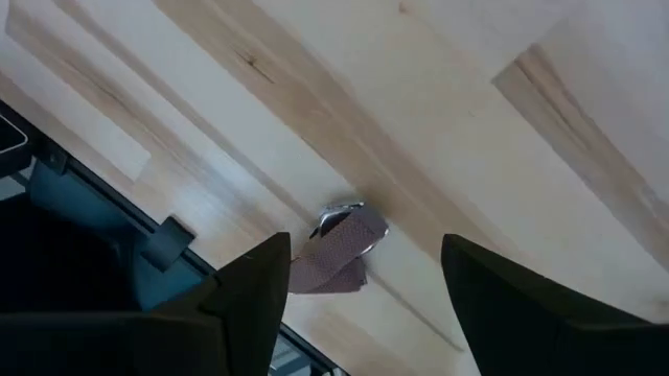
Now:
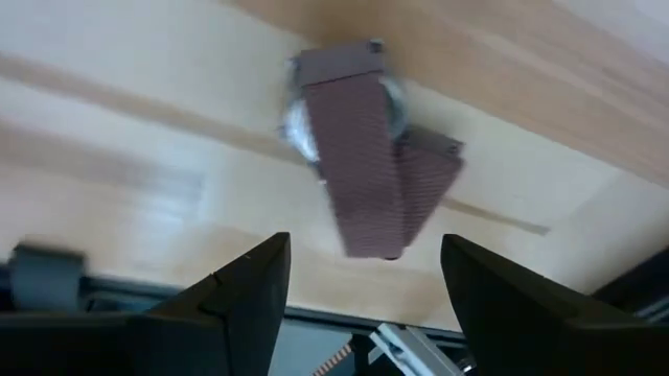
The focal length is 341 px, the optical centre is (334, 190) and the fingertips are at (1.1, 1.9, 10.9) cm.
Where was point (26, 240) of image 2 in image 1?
[176, 216]
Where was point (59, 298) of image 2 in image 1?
[166, 253]
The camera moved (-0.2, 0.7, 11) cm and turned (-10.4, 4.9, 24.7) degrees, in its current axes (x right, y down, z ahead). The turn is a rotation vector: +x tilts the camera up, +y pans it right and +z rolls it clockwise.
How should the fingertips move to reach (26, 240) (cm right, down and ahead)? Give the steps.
Same point in image 1: (176, 216)
Lens distortion: small
Corrected for the turn = (176, 216) rotated by (10.4, -4.9, -24.7) degrees = (156, 228)
Parallax in x = 156 − 26 = 130 px
Pixels from centre = 156 − 334 = -178 px
Depth = (focal length × move right − pixels from centre × move ahead) / parallax = (341 × (-0.2) − (-178) × 11) / 130 = (-68.2 − (-1958)) / 130 = 1889.8 / 130 = 14.5 cm
Right of the camera = (x − centre x) × depth / focal length = (26 − 334) × 14.5 / 341 = -13.1 cm
Down from the camera = (y − centre y) × depth / focal length = (240 − 190) × 14.5 / 341 = 2.1 cm
Offset = (right, down, depth) − fingertips = (-13.1, 2.1, 14.5) − (1.1, 1.9, 10.9) = (-14.2, 0.2, 3.6) cm
Between the fingers? no
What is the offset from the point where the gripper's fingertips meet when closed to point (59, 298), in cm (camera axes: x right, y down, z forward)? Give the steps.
Same point in image 1: (166, 253)
Lens distortion: small
Corrected for the turn = (166, 253) rotated by (10.4, -4.9, -24.7) degrees = (165, 264)
Parallax in x = 165 − 59 = 106 px
Pixels from centre = 165 − 334 = -169 px
Depth = (focal length × move right − pixels from centre × move ahead) / parallax = (341 × (-0.2) − (-169) × 11) / 106 = (-68.2 − (-1859)) / 106 = 1790.8 / 106 = 16.9 cm
Right of the camera ≈ -13.8 cm
Down from the camera ≈ 5.4 cm
Offset = (right, down, depth) − fingertips = (-13.8, 5.4, 16.9) − (1.1, 1.9, 10.9) = (-14.9, 3.5, 6.0) cm
Between the fingers? no
